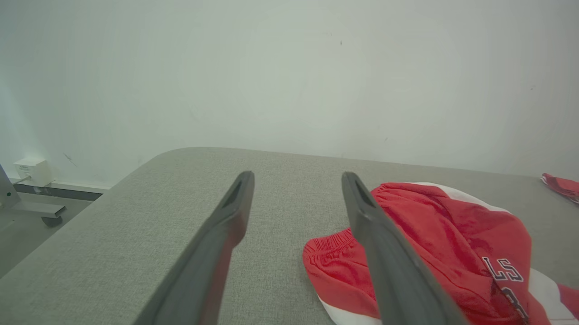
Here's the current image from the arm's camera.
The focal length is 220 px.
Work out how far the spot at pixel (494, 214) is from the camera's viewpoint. 9.5 inches
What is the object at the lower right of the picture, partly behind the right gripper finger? It is a red and white garment with lettering on it.
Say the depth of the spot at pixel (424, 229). 9.6 inches
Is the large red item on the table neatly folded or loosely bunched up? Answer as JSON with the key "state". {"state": "loosely bunched up"}
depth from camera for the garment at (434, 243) 9.2 inches
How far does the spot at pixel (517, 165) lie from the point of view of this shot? 27.0 inches
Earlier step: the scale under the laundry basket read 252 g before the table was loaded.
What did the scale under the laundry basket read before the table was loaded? 252 g
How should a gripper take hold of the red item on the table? Pinch a fold of the fabric gently and lift slowly so it doesn't snag or slip.
